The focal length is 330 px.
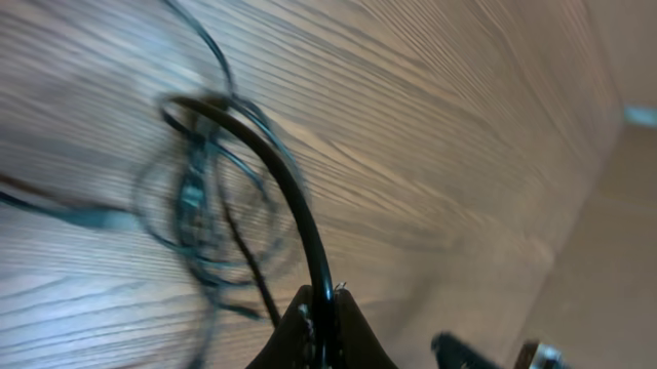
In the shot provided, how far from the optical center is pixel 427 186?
1.430 feet

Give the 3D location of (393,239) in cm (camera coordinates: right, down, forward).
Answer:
(8.2, 7.0, 43.0)

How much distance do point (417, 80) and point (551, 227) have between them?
60.8cm

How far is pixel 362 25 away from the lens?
0.302 meters

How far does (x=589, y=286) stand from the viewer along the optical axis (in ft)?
2.677

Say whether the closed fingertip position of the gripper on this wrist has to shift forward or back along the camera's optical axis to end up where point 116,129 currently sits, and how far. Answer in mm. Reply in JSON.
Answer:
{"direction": "forward", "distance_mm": 124}

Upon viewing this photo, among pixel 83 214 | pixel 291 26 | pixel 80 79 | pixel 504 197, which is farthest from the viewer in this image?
pixel 504 197

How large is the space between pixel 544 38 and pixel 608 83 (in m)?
0.326

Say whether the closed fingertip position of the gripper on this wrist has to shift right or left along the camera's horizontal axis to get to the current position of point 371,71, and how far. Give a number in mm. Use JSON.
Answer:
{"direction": "right", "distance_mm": 41}

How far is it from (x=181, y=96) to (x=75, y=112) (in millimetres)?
63

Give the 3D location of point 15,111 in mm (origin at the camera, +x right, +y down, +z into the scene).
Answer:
(-179, -42, 189)

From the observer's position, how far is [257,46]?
0.835 ft

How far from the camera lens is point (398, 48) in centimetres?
33.6

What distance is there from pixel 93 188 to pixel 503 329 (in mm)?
881

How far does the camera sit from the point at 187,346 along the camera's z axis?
30.4 centimetres

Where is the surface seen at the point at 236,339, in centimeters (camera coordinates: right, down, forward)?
(-9.4, 15.6, 33.5)

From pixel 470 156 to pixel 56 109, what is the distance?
455mm

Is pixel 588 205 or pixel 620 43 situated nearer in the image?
pixel 620 43

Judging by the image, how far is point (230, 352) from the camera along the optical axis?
0.336m

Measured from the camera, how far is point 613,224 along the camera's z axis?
816 millimetres

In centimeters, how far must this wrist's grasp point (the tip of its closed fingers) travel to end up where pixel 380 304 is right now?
39.5

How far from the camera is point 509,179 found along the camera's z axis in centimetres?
56.3

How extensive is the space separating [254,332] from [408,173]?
0.815 ft

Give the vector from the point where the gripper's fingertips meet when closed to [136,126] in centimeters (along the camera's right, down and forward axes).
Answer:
(-13.1, -7.4, 13.0)

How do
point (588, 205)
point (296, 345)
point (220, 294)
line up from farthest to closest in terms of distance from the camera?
1. point (588, 205)
2. point (220, 294)
3. point (296, 345)

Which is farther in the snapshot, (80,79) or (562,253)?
(562,253)

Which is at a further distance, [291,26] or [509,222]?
[509,222]
